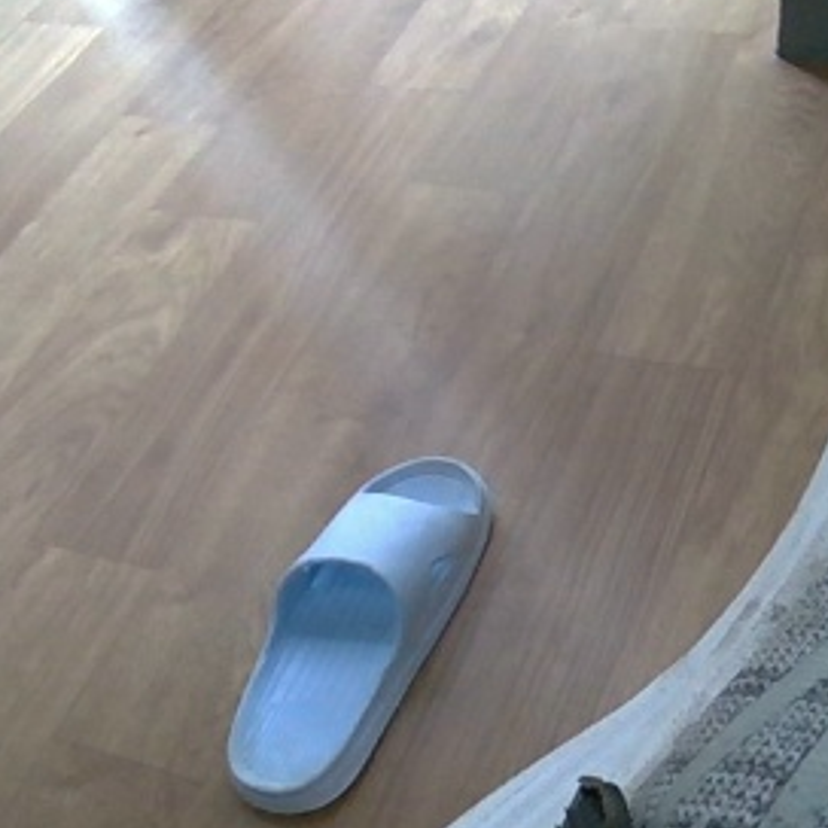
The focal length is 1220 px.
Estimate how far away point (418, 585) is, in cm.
67.9
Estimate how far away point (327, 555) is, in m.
0.679
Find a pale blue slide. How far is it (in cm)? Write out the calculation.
Position in the image: (369, 595)
Endpoints: (281, 589), (418, 668)
Size in pixels = sqrt((418 - 281)^2 + (668 - 589)^2) = 158 px
Physical size ≈ 9.1 cm
Depth = focal length * physical size / size in pixels = 1220 * 9.1 / 158 = 70.3 cm
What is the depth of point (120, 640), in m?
0.735
